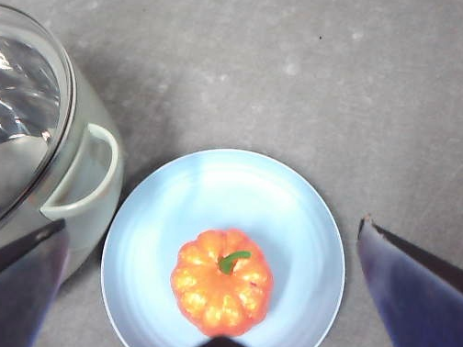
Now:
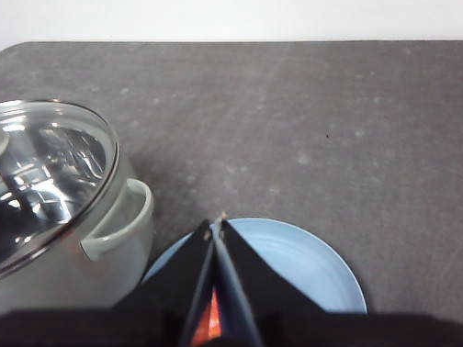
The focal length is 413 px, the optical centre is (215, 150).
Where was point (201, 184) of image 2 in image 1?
[175, 95]
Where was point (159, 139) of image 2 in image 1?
[124, 29]
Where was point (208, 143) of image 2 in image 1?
[182, 40]
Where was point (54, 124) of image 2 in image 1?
out of view
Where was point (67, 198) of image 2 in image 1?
[19, 116]
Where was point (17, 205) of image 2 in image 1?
out of view
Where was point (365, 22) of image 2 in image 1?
out of view
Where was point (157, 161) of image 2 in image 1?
[123, 61]
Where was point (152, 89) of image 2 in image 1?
out of view
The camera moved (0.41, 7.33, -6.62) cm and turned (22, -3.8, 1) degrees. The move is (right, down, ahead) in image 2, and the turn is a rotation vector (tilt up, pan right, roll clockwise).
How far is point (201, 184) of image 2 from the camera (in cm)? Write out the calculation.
Match in image 1: (175, 95)
Lens distortion: small
With the camera's turn undone = (175, 95) rotated by (-22, 3.8, -1) degrees = (203, 257)
Shift in y = 257 − 184 = 73 px
Pixels from centre = 257 − 150 = 107 px
Depth = (focal length × move down − pixels from centre × move ahead) / shift = (413 × 7.33 − 107 × (-6.62)) / 73 = (3027.29 − (-708.34)) / 73 = 3735.63 / 73 = 51.2 cm
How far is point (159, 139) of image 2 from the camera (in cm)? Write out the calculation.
Match in image 1: (124, 29)
Lens distortion: small
With the camera's turn undone = (124, 29) rotated by (-22, 3.8, -1) degrees = (155, 193)
Shift in y = 193 − 139 = 54 px
Pixels from centre = 193 − 150 = 43 px
Depth = (focal length × move down − pixels from centre × move ahead) / shift = (413 × 7.33 − 43 × (-6.62)) / 54 = (3027.29 − (-284.66)) / 54 = 3311.95 / 54 = 61.3 cm
